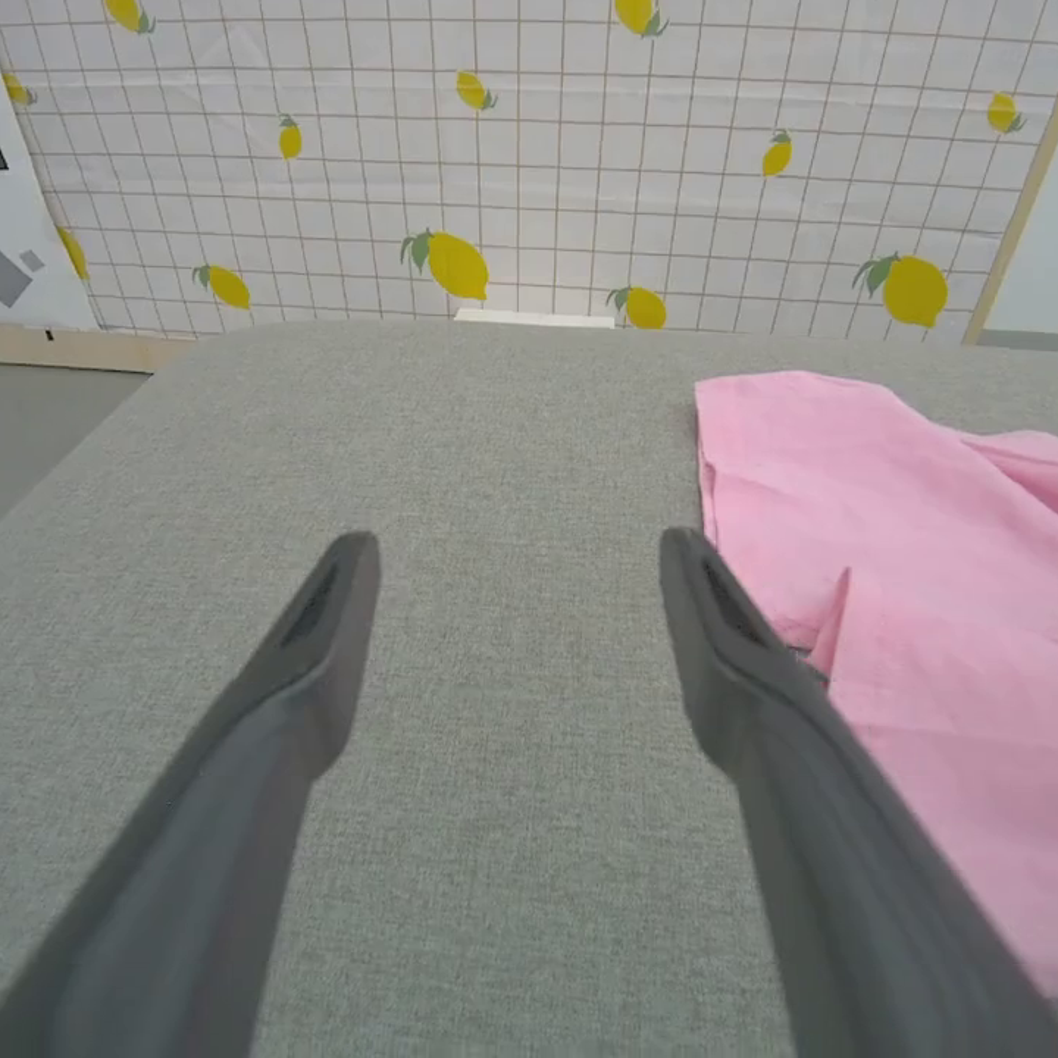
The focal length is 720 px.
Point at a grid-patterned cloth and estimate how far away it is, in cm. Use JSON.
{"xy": [606, 193], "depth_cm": 87.6}
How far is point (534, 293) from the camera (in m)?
0.969
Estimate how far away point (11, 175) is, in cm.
96.1
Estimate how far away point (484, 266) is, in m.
0.955
